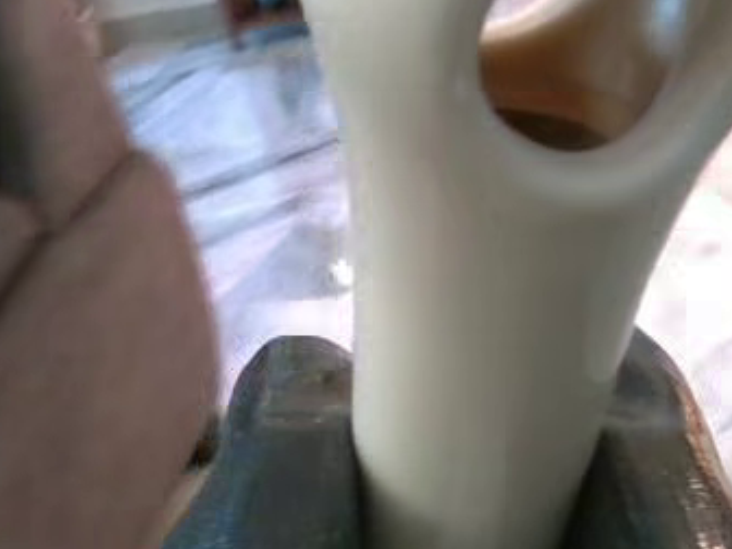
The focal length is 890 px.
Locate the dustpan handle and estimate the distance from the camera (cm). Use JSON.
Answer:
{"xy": [517, 249], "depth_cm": 5.9}

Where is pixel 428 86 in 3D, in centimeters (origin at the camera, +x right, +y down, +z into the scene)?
(0.4, -1.3, 6.2)

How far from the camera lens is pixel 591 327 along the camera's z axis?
63 millimetres

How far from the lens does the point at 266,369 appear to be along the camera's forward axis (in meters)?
0.092

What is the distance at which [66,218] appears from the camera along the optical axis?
909mm

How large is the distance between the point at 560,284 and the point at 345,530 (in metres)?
0.024

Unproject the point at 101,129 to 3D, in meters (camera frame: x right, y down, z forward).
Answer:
(-0.283, -0.154, 0.969)

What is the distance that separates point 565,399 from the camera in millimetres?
66

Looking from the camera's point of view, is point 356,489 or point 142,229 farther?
point 142,229

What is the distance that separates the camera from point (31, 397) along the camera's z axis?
83.0 centimetres

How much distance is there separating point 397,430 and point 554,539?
0.064 ft

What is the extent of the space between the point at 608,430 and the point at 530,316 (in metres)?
0.020

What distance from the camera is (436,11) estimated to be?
0.062 meters

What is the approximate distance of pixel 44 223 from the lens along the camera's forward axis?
0.889m

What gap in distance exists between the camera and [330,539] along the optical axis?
6.4cm

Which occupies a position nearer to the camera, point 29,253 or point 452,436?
point 452,436

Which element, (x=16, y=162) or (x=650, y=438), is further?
(x=16, y=162)
